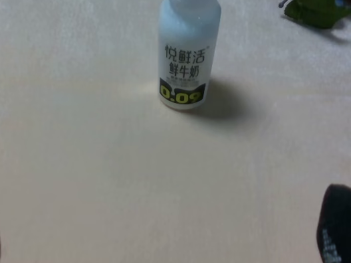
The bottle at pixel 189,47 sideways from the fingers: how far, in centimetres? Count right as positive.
+4
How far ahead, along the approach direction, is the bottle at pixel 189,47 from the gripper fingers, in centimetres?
22
